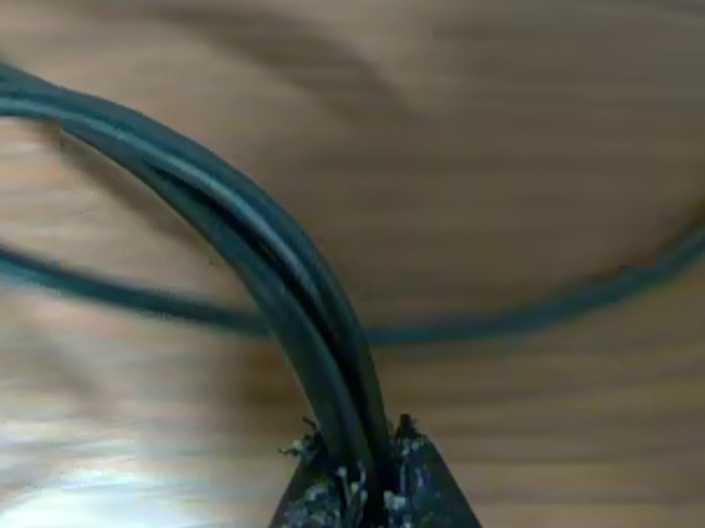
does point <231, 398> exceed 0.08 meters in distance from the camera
yes
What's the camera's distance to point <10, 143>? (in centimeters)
roughly 13.0 centimeters
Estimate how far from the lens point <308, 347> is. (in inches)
roughly 3.9 inches
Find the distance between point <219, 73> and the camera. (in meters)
roughly 0.135 meters
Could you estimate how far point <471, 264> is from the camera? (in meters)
roughly 0.140 meters
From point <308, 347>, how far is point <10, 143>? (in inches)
roughly 2.8 inches
